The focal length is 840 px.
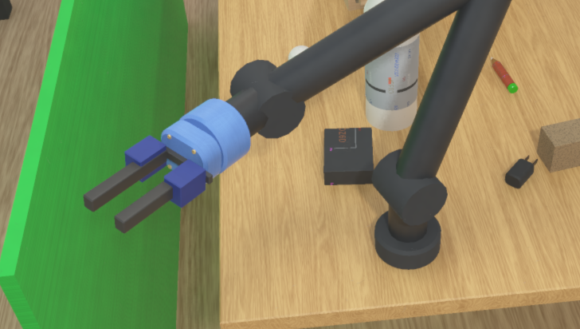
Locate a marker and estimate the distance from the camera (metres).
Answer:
(504, 76), 1.280 metres

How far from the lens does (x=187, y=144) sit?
2.784ft

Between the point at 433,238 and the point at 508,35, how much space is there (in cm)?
49.3

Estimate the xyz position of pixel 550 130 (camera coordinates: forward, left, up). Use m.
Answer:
(1.132, -0.354, 0.046)

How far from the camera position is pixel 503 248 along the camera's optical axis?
3.465 feet

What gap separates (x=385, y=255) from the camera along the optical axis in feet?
3.417

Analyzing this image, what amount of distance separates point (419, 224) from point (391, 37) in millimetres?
242

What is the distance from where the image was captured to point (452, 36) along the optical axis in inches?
34.52

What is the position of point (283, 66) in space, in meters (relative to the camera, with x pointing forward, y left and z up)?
(0.927, 0.007, 0.108)

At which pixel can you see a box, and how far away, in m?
[571, 144], 1.114 m

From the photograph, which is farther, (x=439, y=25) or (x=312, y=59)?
(x=439, y=25)

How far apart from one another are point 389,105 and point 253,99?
0.336 metres

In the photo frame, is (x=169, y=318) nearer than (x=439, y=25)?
No

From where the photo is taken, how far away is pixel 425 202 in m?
0.971

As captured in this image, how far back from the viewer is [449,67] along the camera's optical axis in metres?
0.886

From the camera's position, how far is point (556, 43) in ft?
4.432

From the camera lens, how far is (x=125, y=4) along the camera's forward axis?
67.85 inches

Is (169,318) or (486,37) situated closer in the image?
(486,37)

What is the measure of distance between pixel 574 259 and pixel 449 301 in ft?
0.554

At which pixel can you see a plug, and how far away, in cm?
(520, 172), 111.8 cm
